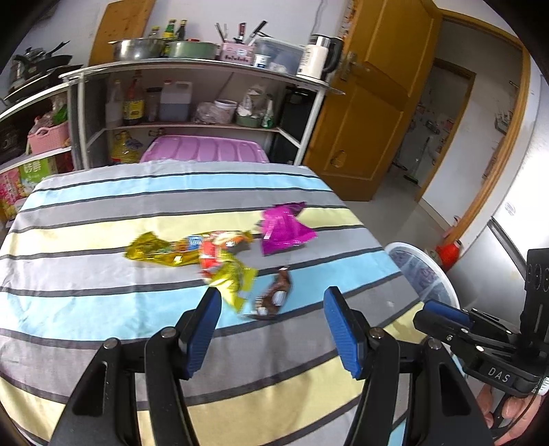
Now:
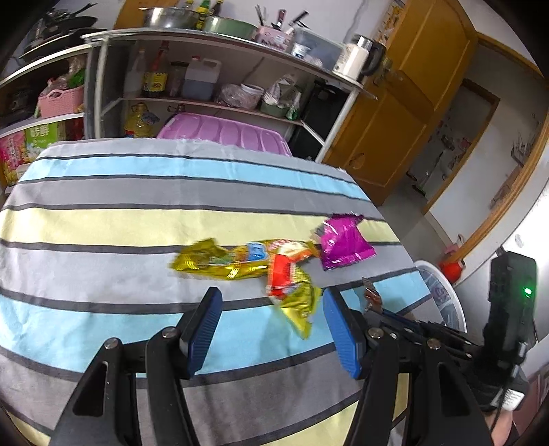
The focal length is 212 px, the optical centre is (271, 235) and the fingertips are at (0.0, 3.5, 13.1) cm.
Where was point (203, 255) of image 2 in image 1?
[150, 246]
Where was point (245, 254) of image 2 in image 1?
[185, 245]
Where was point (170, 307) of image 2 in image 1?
[128, 288]
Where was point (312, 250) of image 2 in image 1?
[244, 237]
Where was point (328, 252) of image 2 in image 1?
[267, 239]
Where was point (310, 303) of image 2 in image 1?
[236, 280]
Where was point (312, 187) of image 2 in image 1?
[264, 185]
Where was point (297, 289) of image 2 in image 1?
[222, 268]
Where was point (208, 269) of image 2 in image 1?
[154, 257]
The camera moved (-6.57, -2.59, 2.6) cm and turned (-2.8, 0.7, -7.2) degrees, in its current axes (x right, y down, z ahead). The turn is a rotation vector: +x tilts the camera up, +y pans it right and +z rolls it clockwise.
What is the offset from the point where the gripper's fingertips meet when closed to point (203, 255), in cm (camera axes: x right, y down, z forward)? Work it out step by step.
In image 1: (150, 246)
Lens distortion: too large to triangulate
Estimated depth ≈ 14.0 cm
Right of the camera ≈ -4.7 cm
Down from the camera ≈ 1.3 cm
From the fingertips = (right, down, depth) − fingertips = (-4.7, 1.3, 14.0) − (0.0, 3.5, 13.1) = (-4.7, -2.2, 0.9) cm
Is that point where the fingertips would close? no
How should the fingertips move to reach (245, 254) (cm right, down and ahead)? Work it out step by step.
In image 1: (185, 245)
Lens distortion: too large to triangulate
Estimated depth ≈ 16.6 cm
Right of the camera = (x − centre x) × depth ÷ focal length = (245 − 271) × 16.6 ÷ 212 = -2.0 cm
Down from the camera = (y − centre y) × depth ÷ focal length = (254 − 235) × 16.6 ÷ 212 = 1.5 cm
From the fingertips = (right, down, depth) − fingertips = (-2.0, 1.5, 16.6) − (0.0, 3.5, 13.1) = (-2.0, -2.0, 3.5) cm
Is that point where the fingertips would close? no
